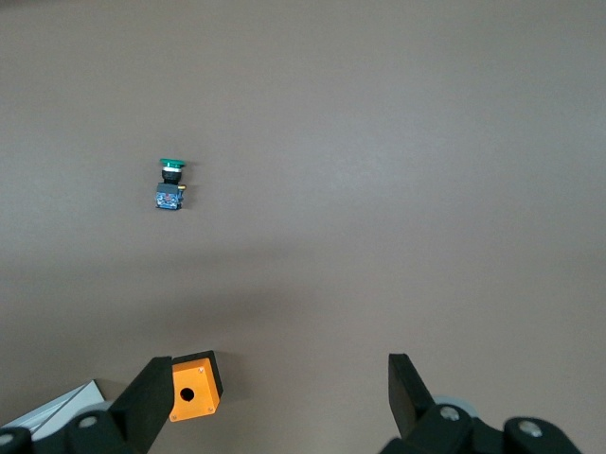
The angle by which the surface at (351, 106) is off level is 0°.
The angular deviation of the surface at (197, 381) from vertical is 88°.
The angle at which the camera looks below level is 85°.
